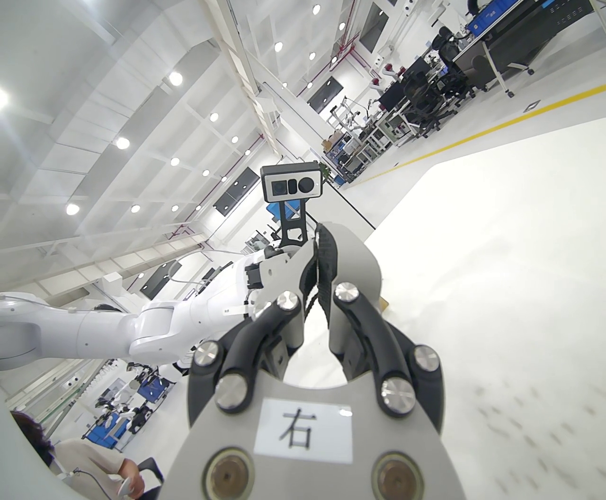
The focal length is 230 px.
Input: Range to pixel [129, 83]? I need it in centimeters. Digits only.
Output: 278.6
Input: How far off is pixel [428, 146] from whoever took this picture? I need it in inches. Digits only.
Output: 150.4
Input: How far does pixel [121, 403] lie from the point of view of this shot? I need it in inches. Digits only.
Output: 162.8
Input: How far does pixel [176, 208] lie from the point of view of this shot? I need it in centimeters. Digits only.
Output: 634.0
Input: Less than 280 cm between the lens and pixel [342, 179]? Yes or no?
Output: No
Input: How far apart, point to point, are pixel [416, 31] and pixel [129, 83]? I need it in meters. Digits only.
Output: 6.307
